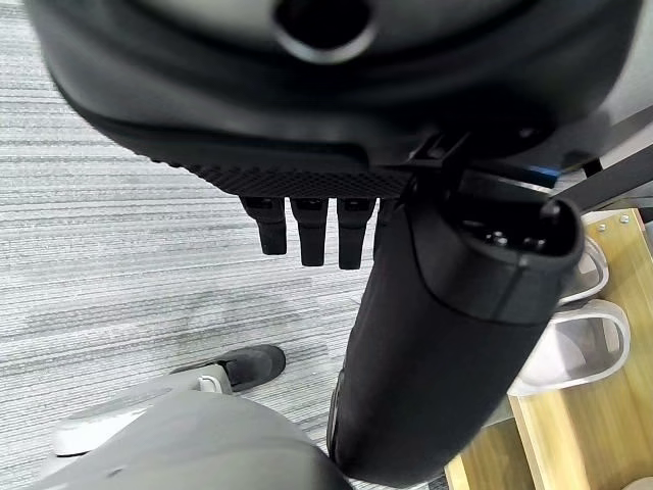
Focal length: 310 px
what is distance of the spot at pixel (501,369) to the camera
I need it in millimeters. ~54 millimeters
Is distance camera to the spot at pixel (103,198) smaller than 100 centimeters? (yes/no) yes
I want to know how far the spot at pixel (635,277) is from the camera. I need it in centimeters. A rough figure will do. ~40 centimeters
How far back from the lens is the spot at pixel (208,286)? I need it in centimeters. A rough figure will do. ~54 centimeters
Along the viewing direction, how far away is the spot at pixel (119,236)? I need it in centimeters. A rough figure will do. ~52 centimeters
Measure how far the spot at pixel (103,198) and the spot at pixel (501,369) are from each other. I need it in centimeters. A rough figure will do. ~65 centimeters
